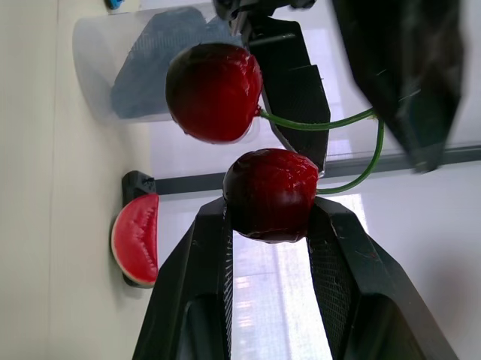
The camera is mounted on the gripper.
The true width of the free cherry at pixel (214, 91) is 3.1 cm.
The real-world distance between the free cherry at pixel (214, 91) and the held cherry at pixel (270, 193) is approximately 3.6 cm.
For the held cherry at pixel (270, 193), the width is 2.8 cm.
